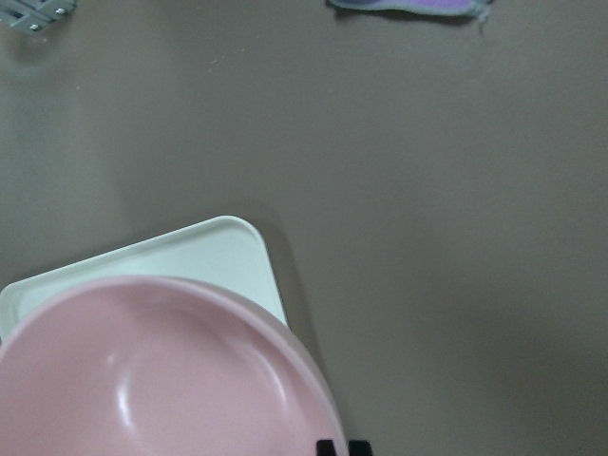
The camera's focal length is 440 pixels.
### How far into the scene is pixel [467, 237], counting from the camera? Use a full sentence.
From the look of it, pixel [467, 237] is 316 mm from the camera.

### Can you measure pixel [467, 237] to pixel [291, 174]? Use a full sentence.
Pixel [467, 237] and pixel [291, 174] are 144 mm apart.

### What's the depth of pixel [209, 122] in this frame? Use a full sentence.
From the look of it, pixel [209, 122] is 378 mm from the camera.

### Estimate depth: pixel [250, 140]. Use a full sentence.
Pixel [250, 140] sits 367 mm from the camera.

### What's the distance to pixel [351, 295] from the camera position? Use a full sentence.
The z-distance from the camera to pixel [351, 295] is 344 mm.

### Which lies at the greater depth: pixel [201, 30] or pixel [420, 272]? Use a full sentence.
Seen from the camera, of pixel [201, 30] and pixel [420, 272] the further one is pixel [201, 30].

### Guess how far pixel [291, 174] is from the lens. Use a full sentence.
The distance from the camera to pixel [291, 174] comes out to 357 mm.

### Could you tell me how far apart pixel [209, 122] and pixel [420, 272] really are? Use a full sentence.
Pixel [420, 272] lies at a distance from pixel [209, 122] of about 215 mm.

